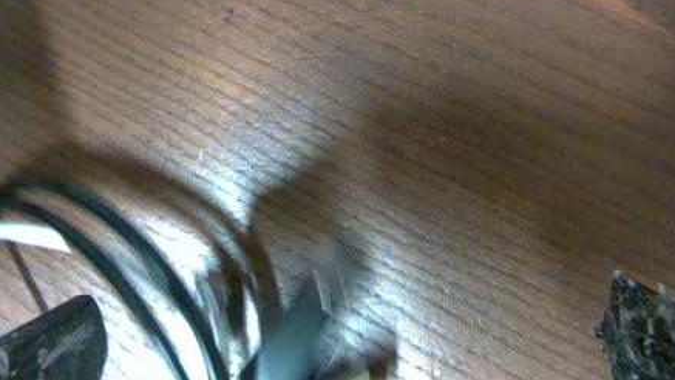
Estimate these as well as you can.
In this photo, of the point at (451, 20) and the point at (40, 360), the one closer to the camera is the point at (40, 360).
